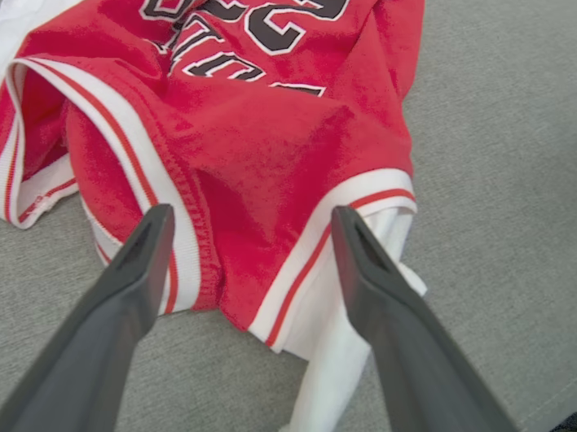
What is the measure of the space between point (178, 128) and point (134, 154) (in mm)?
20

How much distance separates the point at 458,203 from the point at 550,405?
11.5 cm

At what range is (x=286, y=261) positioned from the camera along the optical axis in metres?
0.188

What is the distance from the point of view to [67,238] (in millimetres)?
180

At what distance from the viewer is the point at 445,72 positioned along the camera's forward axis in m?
0.294

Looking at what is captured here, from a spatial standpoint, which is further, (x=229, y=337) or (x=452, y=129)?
(x=452, y=129)

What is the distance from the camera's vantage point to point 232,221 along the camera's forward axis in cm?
17.5

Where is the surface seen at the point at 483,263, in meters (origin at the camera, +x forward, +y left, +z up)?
(0.237, -0.108, -0.026)

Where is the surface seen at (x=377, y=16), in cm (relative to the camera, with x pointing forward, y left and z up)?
(26.4, -5.9, 13.2)

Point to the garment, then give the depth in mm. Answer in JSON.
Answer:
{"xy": [226, 103], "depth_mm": 168}

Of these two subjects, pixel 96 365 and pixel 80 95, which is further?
pixel 80 95

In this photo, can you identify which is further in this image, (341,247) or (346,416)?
(346,416)

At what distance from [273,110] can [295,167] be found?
26mm

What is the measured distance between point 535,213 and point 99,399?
0.272 m

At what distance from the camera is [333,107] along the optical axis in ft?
0.567

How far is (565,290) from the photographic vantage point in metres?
0.250

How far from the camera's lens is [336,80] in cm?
23.5

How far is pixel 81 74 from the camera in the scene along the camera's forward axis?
155 mm
